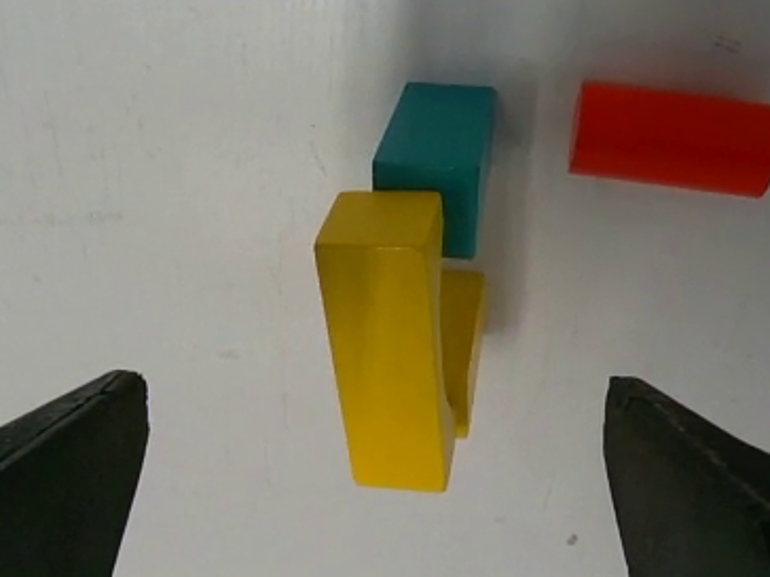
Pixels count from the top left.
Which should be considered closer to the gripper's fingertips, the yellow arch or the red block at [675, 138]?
The yellow arch.
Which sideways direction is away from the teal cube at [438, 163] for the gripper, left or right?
Left.
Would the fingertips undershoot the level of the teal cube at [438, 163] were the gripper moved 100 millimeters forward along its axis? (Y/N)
N.
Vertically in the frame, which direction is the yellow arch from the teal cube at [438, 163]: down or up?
Down.
